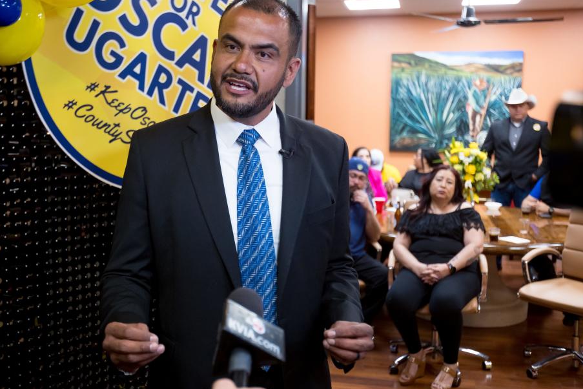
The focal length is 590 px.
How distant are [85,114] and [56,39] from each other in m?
0.22

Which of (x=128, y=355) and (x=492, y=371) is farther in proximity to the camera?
(x=492, y=371)

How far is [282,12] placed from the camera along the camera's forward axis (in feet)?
4.96

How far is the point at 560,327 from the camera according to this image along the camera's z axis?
4768 mm

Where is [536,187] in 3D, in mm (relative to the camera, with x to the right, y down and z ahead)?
(2270, -63, 5501)

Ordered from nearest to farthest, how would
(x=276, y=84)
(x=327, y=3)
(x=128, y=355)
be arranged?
(x=128, y=355) < (x=276, y=84) < (x=327, y=3)

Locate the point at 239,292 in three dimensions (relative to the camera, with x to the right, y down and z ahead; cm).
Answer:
(-7, 14, 83)

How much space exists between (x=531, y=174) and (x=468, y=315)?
2490 millimetres

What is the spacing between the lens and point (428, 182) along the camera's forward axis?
4105mm

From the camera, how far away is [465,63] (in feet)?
29.7

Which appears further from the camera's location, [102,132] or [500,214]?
[500,214]

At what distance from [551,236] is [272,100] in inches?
139

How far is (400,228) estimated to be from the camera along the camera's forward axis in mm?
4144

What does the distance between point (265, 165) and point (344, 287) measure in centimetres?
38

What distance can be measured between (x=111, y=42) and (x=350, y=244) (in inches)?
111

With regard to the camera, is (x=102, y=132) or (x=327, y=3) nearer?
(x=102, y=132)

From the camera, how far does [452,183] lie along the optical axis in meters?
4.01

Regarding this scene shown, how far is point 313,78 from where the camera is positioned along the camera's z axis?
2.60 meters

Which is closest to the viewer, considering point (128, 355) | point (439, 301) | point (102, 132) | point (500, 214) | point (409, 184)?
point (128, 355)

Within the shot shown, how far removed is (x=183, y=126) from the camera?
5.00ft

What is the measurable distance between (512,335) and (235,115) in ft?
12.6

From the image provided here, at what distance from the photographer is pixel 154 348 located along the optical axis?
1155 millimetres

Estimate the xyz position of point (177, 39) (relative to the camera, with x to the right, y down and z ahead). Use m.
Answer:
(-0.37, -0.50, 1.94)
